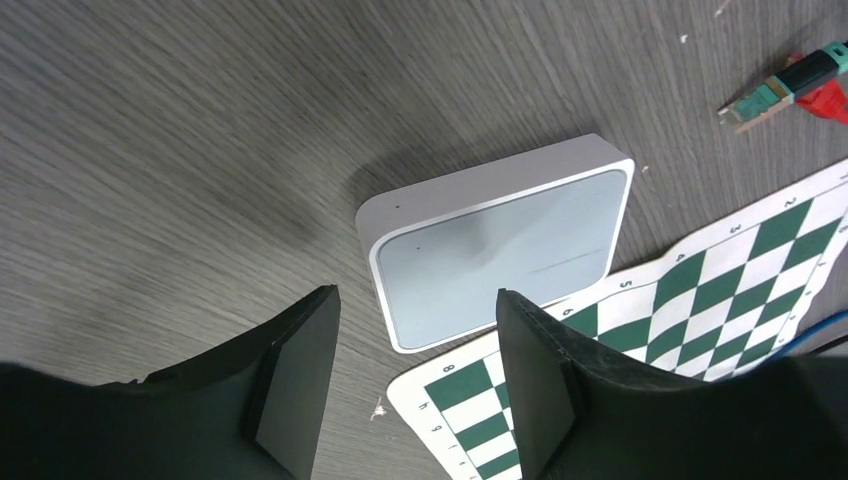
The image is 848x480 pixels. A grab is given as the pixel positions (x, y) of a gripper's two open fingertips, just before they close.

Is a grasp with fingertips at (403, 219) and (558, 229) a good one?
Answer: No

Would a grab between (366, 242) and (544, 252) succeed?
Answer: No

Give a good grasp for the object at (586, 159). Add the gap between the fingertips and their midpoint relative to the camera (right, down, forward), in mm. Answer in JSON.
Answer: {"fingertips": [[484, 143], [491, 285]], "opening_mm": 74, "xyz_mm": [26, -6, 175]}

